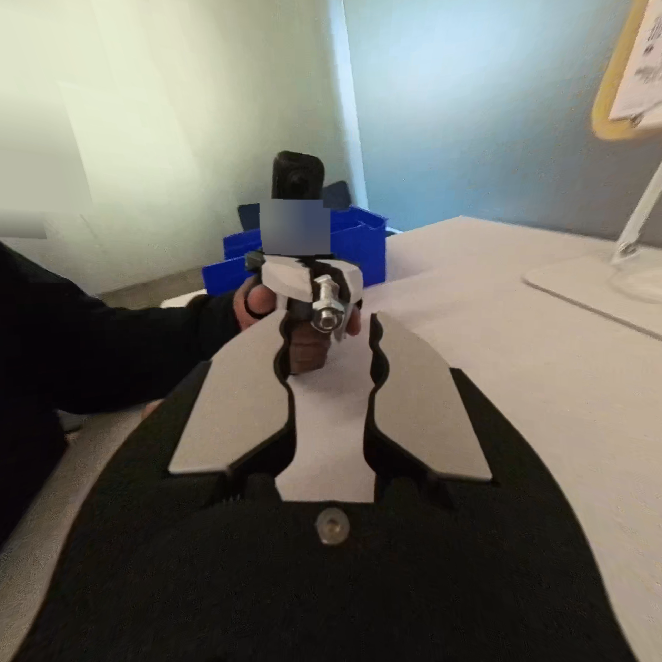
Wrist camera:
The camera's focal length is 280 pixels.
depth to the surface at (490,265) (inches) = 17.0
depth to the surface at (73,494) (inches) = 9.2
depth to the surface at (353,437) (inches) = 8.8
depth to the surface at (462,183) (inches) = 27.2
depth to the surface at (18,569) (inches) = 7.5
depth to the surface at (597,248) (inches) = 16.0
